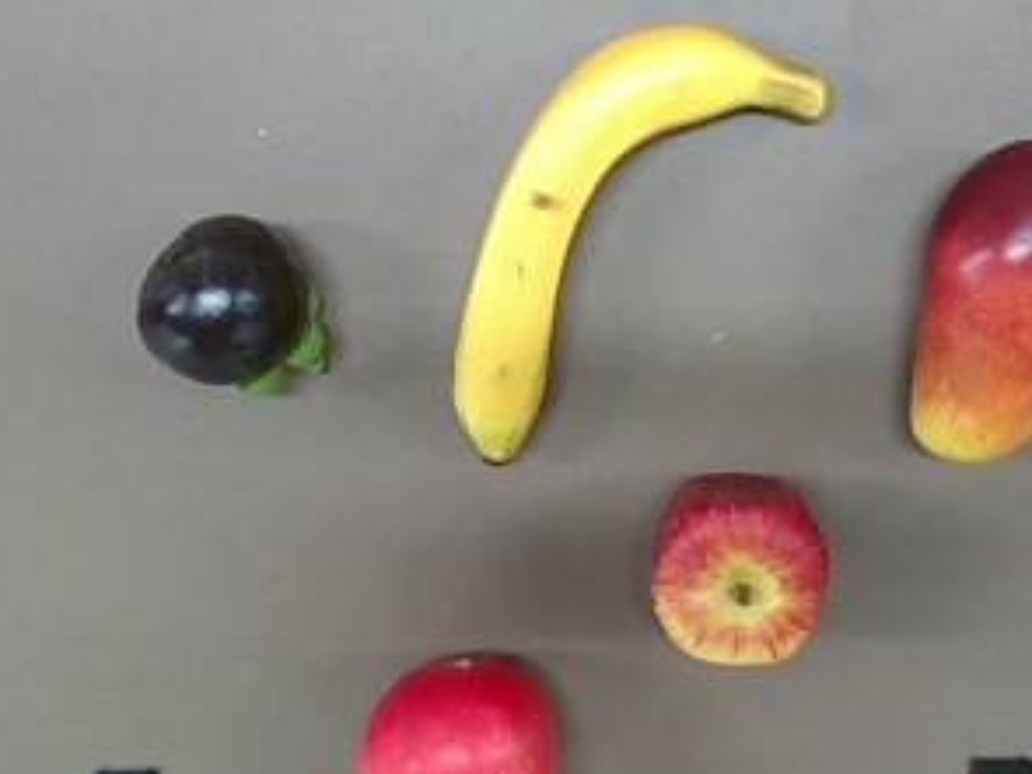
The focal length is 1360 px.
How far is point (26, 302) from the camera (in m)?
0.539
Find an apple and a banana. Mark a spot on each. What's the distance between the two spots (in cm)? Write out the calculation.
Apple: at (739, 562), depth ≈ 48.4 cm
Banana: at (655, 82), depth ≈ 48.9 cm
Difference in the image plane ≈ 17.4 cm
Depth difference = 48.9 - 48.4 = 0.5 cm
Distance = √(difference in the image plane² + depth difference²) = √(17.4² + 0.5²) = 17.4 cm
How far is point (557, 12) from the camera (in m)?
0.517
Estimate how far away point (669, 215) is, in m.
0.527
